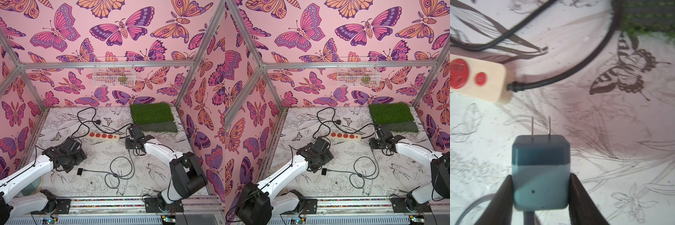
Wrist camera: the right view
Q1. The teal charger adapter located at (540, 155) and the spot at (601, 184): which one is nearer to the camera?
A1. teal charger adapter located at (540, 155)

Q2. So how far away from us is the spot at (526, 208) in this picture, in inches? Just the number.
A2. 3.2

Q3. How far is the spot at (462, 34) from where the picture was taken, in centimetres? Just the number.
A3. 17.5

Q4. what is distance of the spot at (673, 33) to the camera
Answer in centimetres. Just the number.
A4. 17.1

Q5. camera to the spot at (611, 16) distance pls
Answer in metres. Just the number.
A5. 0.173

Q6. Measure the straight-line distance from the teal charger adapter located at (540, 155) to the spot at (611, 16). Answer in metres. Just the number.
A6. 0.184

